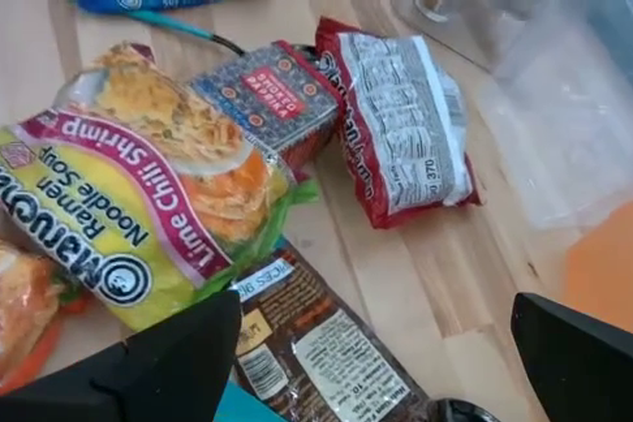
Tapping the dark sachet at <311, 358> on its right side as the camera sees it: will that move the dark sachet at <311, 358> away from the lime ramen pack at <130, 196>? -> no
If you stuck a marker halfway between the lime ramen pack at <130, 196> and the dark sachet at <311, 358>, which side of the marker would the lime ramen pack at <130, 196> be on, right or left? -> left
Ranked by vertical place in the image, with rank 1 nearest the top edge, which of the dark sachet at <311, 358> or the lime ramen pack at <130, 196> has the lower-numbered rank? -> the lime ramen pack
